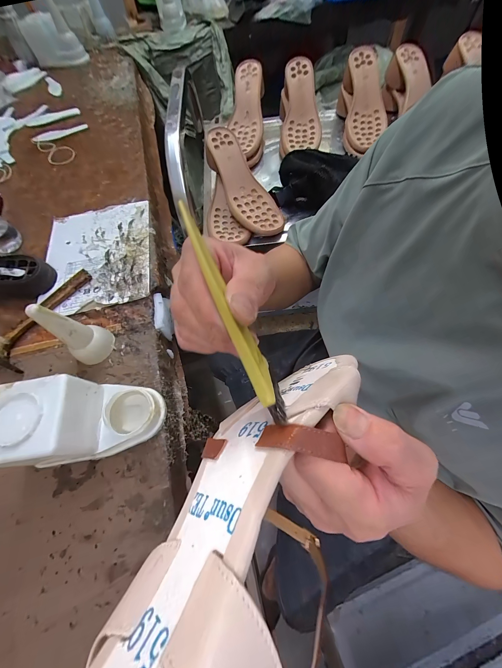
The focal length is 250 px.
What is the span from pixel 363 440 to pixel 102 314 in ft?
1.714

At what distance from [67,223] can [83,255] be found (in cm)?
13.2

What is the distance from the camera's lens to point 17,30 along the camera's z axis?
3.170 ft

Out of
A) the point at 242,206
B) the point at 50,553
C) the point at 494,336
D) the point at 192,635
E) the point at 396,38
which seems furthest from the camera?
the point at 396,38

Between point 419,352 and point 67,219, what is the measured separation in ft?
2.603

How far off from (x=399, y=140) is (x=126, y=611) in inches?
14.69

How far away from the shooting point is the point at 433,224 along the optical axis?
0.212 m

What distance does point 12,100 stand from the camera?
0.943 m

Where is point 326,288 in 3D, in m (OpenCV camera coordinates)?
(0.106, -0.064, 0.348)

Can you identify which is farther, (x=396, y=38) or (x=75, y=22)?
(x=396, y=38)

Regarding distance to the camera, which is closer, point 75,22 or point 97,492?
point 97,492

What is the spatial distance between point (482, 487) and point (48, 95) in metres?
1.576

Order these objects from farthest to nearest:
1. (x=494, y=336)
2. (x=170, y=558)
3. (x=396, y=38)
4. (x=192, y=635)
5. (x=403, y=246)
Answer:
(x=396, y=38)
(x=403, y=246)
(x=494, y=336)
(x=170, y=558)
(x=192, y=635)

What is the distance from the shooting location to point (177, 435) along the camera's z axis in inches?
17.14

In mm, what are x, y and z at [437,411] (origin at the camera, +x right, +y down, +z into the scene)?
(176, 73, 231)

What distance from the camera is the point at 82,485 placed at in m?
0.371

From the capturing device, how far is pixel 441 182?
0.204 meters

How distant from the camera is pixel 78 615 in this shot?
310 mm

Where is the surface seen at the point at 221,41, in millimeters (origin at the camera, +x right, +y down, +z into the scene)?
(-139, -1365, 1155)

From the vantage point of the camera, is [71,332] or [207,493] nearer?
[207,493]

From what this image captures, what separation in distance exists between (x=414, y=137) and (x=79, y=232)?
67.5cm

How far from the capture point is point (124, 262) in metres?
0.541

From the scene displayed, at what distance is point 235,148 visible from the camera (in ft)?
1.646
